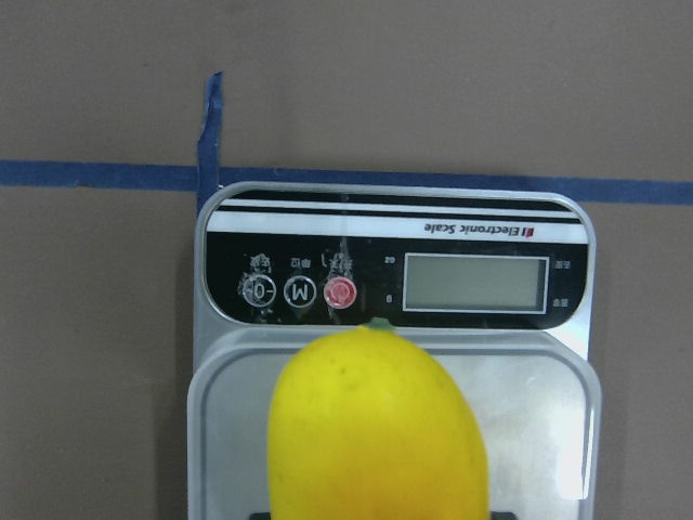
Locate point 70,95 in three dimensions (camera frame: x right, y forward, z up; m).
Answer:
(-0.106, 0.193, 0.064)

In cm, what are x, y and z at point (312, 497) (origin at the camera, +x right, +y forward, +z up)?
(-0.9, 13.5, -6.3)

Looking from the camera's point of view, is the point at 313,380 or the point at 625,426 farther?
the point at 625,426

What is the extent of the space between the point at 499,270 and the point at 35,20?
199 mm

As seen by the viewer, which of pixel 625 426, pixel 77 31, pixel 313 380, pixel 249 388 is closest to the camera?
pixel 313 380

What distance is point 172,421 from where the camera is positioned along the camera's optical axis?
0.20 meters

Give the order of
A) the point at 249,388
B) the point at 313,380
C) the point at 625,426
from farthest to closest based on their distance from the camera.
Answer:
the point at 625,426 > the point at 249,388 > the point at 313,380

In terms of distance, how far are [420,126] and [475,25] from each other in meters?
0.04

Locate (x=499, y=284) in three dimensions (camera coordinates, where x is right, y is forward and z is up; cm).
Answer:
(5.7, 18.6, -0.8)

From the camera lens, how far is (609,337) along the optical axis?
0.695 ft

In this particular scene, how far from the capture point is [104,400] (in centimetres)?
20.1

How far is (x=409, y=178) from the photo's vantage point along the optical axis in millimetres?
203

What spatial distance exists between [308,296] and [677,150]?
16.5 centimetres

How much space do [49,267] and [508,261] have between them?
0.18 meters

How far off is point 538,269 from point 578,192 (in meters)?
0.04

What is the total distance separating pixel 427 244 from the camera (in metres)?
0.18

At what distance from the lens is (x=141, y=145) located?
0.643 feet

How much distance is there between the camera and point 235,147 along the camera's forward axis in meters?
0.20

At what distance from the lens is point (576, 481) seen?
0.18 metres

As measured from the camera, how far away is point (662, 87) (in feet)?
0.68

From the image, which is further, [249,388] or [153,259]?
[153,259]

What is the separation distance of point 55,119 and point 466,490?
0.20 meters
